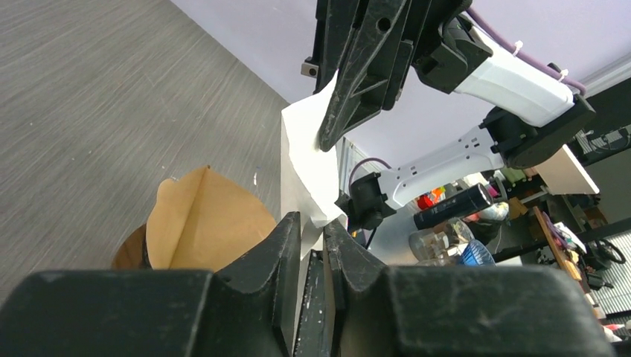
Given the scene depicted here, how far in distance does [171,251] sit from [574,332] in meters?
0.274

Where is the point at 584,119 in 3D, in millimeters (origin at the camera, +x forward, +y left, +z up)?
(408, -345, 79)

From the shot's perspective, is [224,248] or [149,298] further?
[224,248]

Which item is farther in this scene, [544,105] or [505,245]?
[505,245]

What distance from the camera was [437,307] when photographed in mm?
31

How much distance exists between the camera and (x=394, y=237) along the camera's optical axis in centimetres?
83.0

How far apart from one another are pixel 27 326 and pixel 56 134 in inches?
18.32

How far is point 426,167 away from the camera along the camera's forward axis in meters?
0.539

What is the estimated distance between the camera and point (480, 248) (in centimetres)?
80.1

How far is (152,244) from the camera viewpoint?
0.628 feet

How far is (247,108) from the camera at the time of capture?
26.40 inches

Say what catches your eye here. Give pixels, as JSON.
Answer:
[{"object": "white filter", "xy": [306, 163]}]

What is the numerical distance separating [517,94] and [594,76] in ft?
1.659

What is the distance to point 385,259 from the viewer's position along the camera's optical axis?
2.469 feet

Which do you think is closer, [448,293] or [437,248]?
[448,293]

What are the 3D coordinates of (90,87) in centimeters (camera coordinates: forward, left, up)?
(44.8, 31.7, 13.1)

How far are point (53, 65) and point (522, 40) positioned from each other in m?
0.835

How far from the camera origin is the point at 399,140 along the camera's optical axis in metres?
0.886
